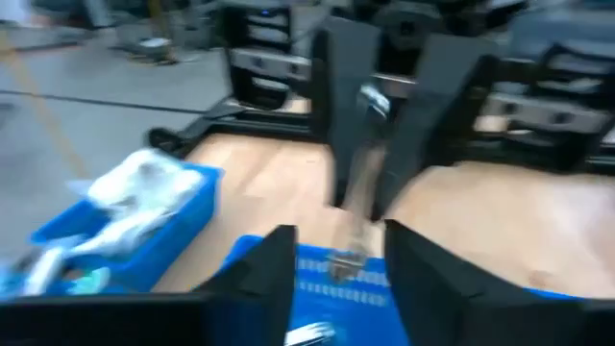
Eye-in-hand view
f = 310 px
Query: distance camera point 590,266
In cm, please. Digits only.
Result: 31.4
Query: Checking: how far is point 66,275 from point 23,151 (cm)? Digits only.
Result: 265.8
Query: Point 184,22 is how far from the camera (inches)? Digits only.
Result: 157.0
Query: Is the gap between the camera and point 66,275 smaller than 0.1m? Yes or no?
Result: no
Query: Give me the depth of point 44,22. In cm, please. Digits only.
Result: 452.9
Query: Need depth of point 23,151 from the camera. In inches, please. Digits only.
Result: 85.3
